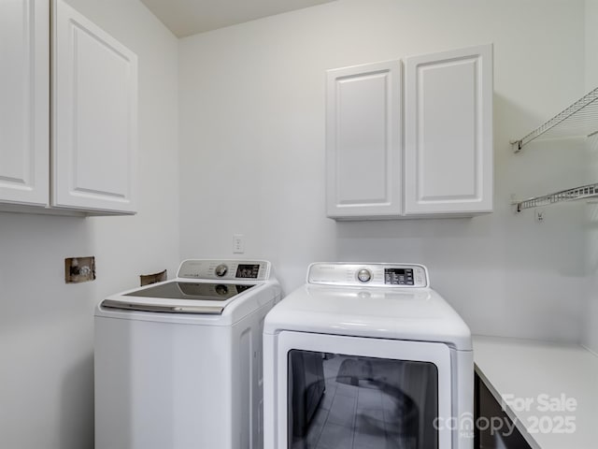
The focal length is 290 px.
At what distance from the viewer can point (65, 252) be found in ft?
4.61

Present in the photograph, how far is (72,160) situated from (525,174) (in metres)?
2.11

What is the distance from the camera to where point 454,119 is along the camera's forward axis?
4.57ft

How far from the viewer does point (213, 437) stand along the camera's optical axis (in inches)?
46.8

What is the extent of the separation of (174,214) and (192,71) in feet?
3.51

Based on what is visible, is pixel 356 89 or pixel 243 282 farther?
pixel 243 282

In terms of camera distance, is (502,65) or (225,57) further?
(225,57)

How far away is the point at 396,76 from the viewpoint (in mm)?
1470

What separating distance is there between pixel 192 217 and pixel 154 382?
3.89 ft

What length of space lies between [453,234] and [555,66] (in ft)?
3.26

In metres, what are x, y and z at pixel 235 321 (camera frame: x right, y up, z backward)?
(-0.26, -0.40, -1.23)

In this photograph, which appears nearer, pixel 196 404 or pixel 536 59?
pixel 196 404

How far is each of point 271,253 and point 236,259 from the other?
0.25 meters

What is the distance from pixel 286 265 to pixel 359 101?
3.54 feet

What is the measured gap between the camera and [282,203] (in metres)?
1.98

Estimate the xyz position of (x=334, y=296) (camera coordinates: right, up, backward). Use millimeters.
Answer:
(166, -333, -1357)

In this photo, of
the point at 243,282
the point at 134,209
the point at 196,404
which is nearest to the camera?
the point at 196,404

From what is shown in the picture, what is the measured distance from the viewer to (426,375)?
97cm

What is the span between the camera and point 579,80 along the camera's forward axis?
150 cm

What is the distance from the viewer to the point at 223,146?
83.2 inches

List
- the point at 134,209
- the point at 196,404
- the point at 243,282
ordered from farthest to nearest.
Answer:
the point at 243,282 → the point at 134,209 → the point at 196,404

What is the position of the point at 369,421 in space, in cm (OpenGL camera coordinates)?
(25, -71, -107)

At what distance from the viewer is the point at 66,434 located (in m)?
1.41
